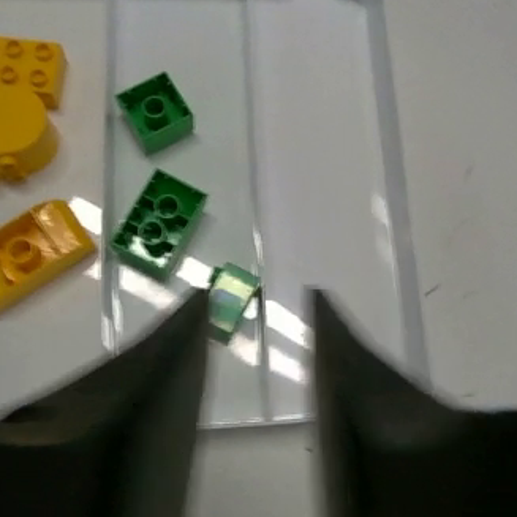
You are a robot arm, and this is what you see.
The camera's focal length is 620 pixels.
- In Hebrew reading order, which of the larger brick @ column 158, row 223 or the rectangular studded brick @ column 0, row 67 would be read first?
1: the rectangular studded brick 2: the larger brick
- 2
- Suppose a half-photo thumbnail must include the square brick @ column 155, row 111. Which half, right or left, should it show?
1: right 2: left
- 2
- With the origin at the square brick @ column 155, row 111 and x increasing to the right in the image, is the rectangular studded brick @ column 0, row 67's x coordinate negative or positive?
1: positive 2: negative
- 2
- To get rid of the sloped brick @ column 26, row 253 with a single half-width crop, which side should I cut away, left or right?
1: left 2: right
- 1
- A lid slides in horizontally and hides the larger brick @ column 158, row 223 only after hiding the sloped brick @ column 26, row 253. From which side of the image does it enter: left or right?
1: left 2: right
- 1
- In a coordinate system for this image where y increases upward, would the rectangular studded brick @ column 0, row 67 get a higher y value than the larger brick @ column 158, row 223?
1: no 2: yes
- 2
